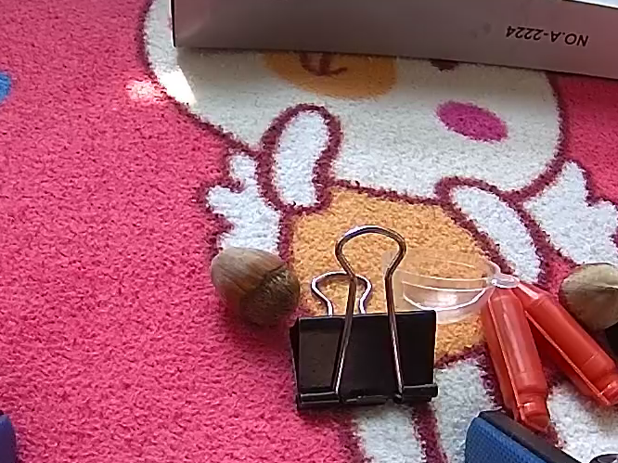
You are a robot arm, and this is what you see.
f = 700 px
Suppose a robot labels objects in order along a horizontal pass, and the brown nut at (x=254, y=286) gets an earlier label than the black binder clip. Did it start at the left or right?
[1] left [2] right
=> 1
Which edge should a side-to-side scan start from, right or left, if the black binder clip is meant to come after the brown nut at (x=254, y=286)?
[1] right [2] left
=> 2
